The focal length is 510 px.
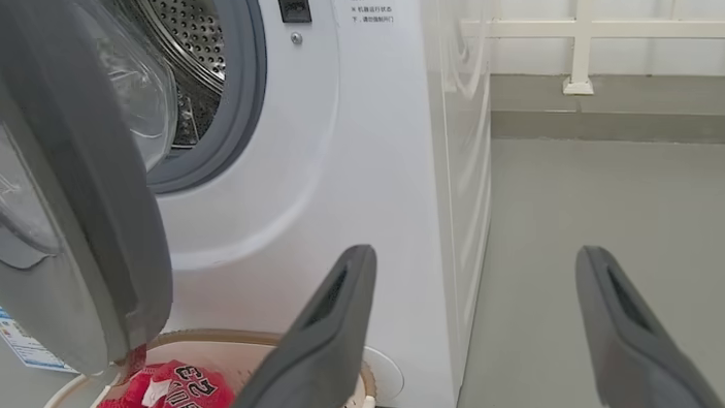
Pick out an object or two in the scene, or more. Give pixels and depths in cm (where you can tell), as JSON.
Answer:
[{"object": "washing machine", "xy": [377, 220], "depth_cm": 44.5}, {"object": "blue corner label", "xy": [11, 335]}]

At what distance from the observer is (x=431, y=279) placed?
0.465 meters

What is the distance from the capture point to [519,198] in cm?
98.8

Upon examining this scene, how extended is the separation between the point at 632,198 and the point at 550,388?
51.0 cm

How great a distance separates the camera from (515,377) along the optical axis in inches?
24.54

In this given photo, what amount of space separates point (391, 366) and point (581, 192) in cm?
62.6

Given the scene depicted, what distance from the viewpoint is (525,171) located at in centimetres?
107.9

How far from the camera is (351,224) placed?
456 mm

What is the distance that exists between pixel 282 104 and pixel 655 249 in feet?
2.240

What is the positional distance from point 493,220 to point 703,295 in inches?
15.06

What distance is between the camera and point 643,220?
34.05 inches

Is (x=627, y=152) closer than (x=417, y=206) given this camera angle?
No

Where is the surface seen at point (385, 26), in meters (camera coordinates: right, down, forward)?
(0.016, -0.121, 0.354)

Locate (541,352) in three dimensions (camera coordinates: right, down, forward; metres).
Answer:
(0.241, 0.203, 0.650)

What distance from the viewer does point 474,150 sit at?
65.1cm

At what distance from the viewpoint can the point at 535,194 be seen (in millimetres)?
993

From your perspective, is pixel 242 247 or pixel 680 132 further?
pixel 680 132

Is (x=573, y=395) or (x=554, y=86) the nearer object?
(x=573, y=395)
